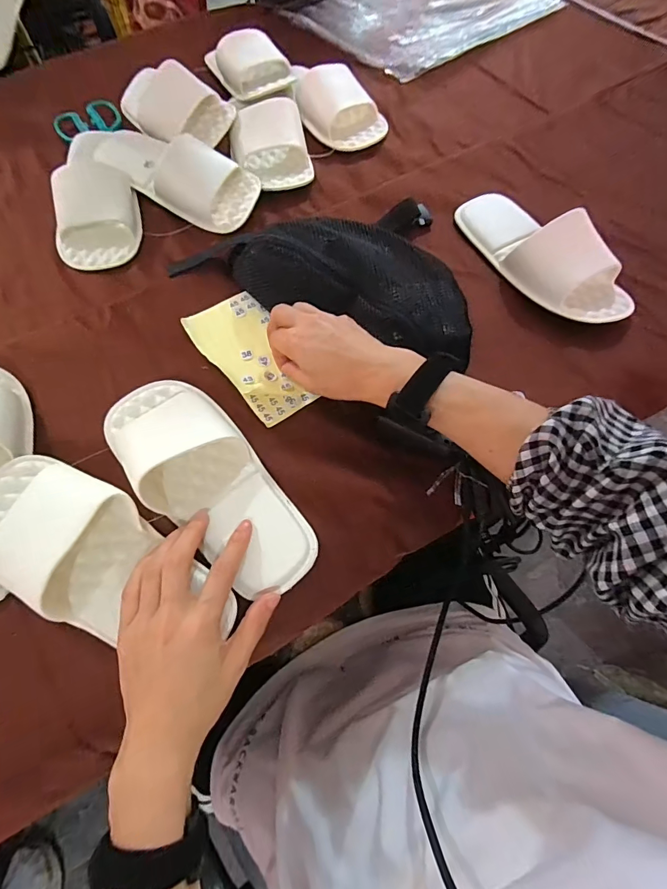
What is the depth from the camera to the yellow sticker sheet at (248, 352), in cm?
44.2
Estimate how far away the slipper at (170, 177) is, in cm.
53.4
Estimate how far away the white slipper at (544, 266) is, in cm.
47.1
